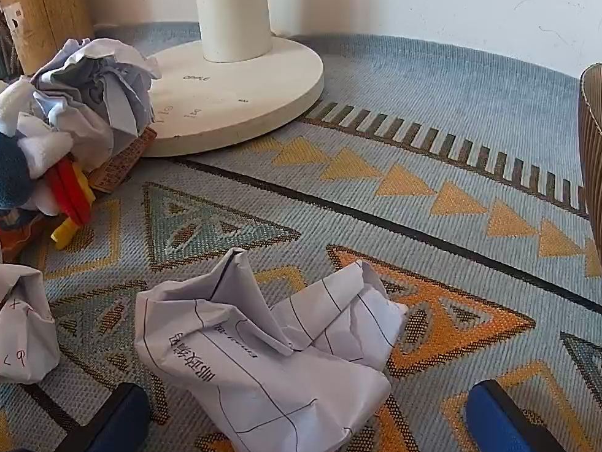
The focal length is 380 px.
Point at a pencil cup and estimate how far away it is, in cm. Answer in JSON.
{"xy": [43, 7], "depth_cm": 22.4}
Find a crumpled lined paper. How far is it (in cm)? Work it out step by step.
Pixel: (264, 365)
Endpoints: (212, 268), (362, 427)
Size in pixels = sqrt((362 - 212)^2 + (427 - 268)^2) = 219 px
Actual size ≈ 5.3 cm
Depth = focal length * actual size / size in pixels = 380 * 5.3 / 219 = 9.2 cm
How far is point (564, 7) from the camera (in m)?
0.146
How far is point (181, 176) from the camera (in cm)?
16.6
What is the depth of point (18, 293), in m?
0.097
